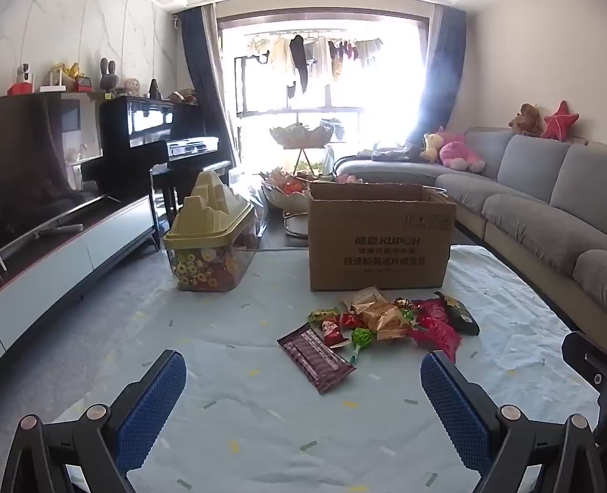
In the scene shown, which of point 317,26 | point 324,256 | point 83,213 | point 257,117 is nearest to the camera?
point 324,256

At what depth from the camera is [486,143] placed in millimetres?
2095

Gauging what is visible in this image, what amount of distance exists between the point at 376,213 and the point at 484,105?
9.690 feet

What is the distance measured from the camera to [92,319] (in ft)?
3.386

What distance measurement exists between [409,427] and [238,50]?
4.158 meters

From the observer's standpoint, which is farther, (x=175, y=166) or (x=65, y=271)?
(x=175, y=166)

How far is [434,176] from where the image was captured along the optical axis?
1941 millimetres

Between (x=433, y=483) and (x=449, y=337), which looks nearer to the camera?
(x=433, y=483)

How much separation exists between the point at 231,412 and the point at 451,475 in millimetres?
218

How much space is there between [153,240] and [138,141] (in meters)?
0.709

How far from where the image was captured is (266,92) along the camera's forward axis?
3.942 metres

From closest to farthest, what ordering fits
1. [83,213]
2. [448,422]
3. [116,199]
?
[448,422] < [83,213] < [116,199]

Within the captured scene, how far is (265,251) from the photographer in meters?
0.618

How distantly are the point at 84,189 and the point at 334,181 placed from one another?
1.732 metres

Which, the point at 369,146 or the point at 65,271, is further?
the point at 369,146

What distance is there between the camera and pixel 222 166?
7.969 ft

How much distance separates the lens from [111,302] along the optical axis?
117.5cm

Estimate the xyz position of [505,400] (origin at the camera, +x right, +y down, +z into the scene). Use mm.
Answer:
(221, 161, 217)

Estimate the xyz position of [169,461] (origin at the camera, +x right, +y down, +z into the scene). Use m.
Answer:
(-0.121, 0.188, 0.179)

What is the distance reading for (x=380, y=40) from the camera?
281.1 cm

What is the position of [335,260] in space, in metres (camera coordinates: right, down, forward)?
(0.048, 0.021, 0.431)

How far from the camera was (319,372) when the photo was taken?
11.13 inches

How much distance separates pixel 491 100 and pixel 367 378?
3.062 meters
